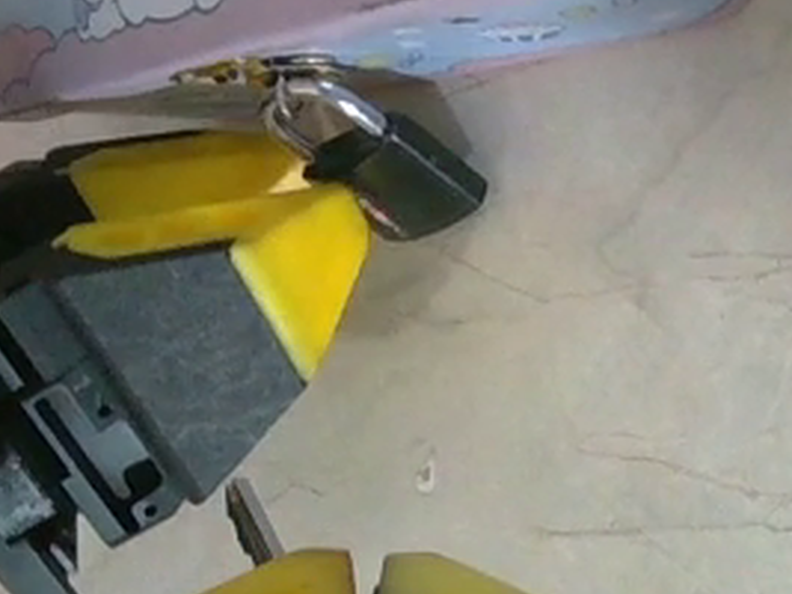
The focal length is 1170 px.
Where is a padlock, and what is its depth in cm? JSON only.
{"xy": [413, 188], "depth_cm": 24.9}
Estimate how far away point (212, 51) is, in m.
0.212
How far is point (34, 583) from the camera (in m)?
0.227
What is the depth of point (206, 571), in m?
0.334
